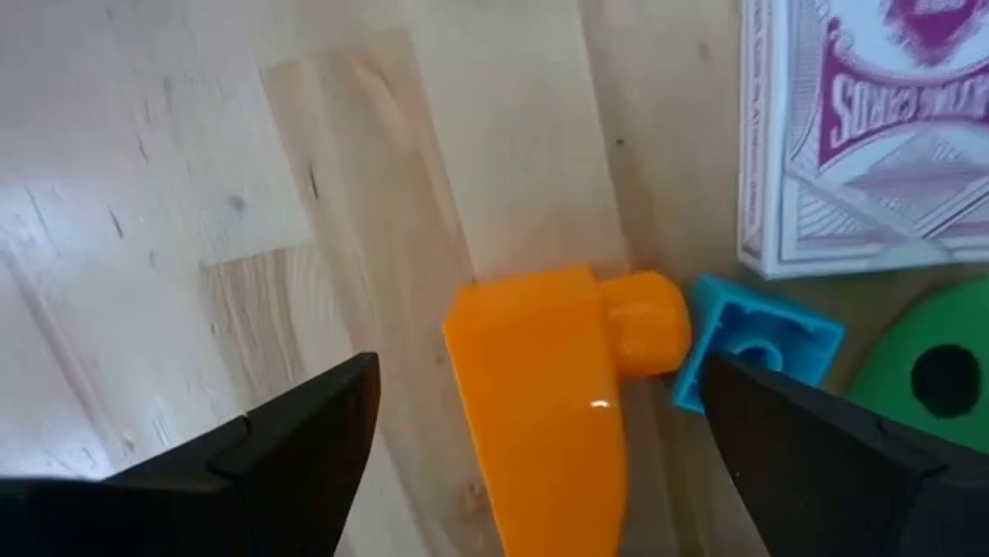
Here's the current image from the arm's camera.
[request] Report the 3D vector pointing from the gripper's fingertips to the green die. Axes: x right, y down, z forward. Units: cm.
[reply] [9.4, 0.2, 0.9]
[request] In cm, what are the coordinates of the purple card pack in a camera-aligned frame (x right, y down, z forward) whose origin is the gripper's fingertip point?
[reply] [7.2, -5.1, 0.1]
